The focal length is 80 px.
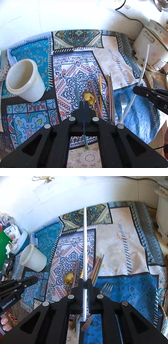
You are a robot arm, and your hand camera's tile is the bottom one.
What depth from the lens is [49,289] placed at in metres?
0.251

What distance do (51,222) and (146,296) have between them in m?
0.505

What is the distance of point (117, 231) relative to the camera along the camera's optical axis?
0.869 feet

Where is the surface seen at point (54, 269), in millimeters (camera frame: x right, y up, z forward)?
(-109, -36, 282)

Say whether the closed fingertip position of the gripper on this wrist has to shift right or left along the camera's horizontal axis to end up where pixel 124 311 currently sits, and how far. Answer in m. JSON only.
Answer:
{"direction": "right", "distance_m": 0.035}

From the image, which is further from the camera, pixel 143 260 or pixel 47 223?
pixel 47 223

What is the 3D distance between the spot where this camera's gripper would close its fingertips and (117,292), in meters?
0.111

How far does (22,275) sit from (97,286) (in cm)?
40.2

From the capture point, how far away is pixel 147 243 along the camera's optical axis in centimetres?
20.7

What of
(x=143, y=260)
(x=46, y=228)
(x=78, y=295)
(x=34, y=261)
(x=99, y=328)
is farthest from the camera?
(x=46, y=228)

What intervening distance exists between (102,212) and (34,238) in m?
0.411

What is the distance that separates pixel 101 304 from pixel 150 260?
216 millimetres

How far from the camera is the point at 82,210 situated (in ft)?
1.023

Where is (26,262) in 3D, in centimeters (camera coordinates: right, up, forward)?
(-20.2, -0.9, 22.7)

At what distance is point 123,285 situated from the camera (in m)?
0.183

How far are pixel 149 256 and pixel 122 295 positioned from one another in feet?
0.469

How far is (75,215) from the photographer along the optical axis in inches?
13.23

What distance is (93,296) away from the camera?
0.079 metres

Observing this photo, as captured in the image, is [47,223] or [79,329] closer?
[79,329]

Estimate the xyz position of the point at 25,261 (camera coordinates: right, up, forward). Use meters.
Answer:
(-0.204, -0.003, 0.224)

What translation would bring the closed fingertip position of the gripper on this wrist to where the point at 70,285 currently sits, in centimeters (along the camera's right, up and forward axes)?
(-4.0, -3.8, 10.2)

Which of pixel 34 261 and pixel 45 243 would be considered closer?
pixel 34 261

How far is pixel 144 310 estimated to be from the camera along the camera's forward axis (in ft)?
0.430

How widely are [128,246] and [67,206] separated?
1.030 ft

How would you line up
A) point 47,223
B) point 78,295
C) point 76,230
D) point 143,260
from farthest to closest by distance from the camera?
1. point 47,223
2. point 76,230
3. point 143,260
4. point 78,295

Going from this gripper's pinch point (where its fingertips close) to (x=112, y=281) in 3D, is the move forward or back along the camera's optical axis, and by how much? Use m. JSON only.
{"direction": "forward", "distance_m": 0.073}

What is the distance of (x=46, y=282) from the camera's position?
26.6 centimetres
